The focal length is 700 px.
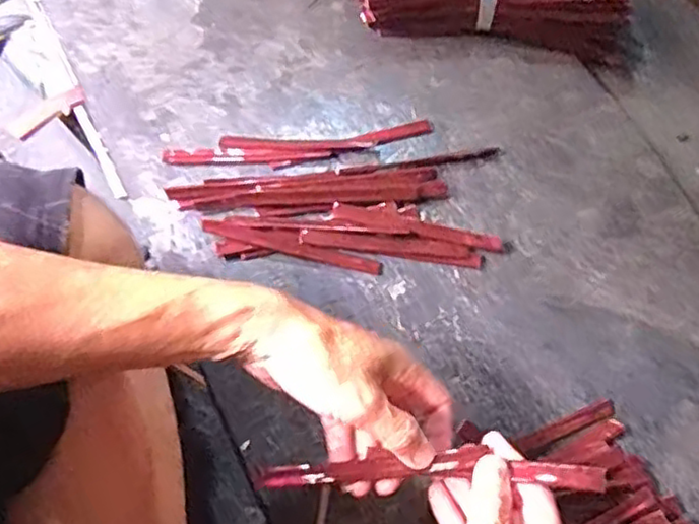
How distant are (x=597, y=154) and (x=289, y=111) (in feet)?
0.927

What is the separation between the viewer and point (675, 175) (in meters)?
0.612

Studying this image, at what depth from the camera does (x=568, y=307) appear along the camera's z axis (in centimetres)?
56.7

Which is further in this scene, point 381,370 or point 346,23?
point 346,23

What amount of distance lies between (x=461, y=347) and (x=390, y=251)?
98 millimetres

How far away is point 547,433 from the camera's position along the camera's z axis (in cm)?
52.7

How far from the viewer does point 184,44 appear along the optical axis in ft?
2.162

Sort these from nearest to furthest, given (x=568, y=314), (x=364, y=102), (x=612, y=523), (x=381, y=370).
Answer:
(x=381, y=370)
(x=612, y=523)
(x=568, y=314)
(x=364, y=102)

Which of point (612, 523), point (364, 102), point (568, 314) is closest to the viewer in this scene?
point (612, 523)

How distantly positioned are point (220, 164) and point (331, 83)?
0.432 ft

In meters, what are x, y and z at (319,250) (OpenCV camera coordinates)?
(-0.024, -0.010, 0.578)

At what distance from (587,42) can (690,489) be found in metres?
0.408

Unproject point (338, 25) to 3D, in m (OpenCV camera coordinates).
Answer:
(-0.010, -0.227, 0.666)

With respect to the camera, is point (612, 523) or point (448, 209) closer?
point (612, 523)

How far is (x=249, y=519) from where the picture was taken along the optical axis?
535 mm

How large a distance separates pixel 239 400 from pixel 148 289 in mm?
215

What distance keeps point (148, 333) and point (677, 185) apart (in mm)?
478

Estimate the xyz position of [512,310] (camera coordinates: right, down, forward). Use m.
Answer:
(0.135, 0.040, 0.568)

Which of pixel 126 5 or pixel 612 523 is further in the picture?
pixel 126 5

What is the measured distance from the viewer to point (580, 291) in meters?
0.568

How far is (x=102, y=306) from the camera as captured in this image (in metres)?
0.350

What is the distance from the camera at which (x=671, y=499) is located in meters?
0.500

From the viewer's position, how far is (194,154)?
24.06 inches
